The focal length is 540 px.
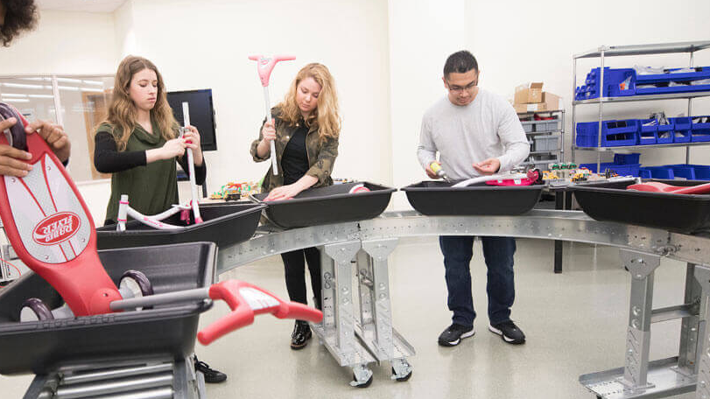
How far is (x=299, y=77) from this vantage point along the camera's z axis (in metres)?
2.57

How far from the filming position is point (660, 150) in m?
6.00

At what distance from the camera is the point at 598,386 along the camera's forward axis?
208 centimetres

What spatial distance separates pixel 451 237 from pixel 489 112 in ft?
2.12

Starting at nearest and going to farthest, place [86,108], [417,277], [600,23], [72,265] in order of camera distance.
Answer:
[72,265] → [417,277] → [600,23] → [86,108]

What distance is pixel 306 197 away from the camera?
1.95 m

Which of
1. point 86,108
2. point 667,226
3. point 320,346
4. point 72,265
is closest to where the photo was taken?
point 72,265

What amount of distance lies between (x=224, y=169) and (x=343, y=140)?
142 cm

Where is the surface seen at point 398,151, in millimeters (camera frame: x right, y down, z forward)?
(446, -486, 5670)

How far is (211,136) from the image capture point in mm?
5754

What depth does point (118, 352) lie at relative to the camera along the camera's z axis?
0.70 m

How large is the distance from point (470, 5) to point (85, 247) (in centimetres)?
572

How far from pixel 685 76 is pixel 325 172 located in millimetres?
4328

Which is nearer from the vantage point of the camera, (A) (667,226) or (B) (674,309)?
(A) (667,226)

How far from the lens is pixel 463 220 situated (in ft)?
7.26

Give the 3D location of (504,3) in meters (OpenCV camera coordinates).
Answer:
(1.57, -2.06, 5.90)

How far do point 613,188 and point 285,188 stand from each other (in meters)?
1.15

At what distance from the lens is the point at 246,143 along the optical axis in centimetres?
625

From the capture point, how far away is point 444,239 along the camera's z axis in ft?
9.37

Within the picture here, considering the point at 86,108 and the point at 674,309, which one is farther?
the point at 86,108

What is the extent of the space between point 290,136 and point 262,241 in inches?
33.9

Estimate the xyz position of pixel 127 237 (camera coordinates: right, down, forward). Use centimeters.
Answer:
(-57, 10, 133)
